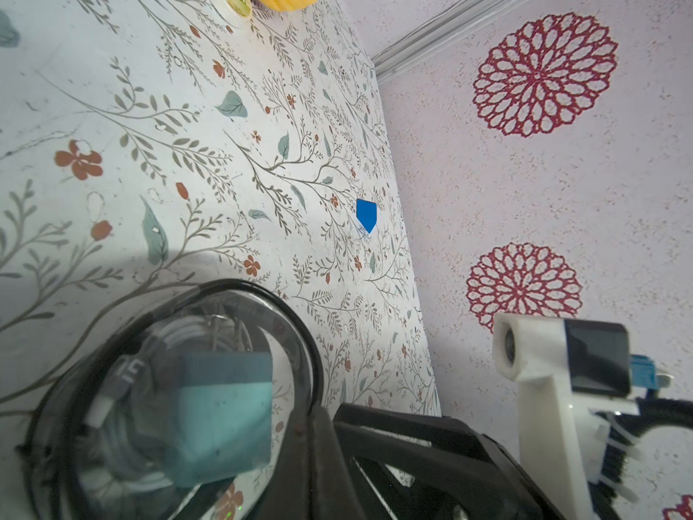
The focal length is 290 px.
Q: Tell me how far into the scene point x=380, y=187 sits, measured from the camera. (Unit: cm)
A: 47.3 centimeters.
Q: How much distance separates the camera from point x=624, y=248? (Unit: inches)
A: 19.7 inches.
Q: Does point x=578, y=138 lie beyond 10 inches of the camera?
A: Yes.
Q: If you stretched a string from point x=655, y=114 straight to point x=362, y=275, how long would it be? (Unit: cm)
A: 52.0 centimeters.
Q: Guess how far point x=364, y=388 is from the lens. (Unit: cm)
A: 29.9 centimeters.
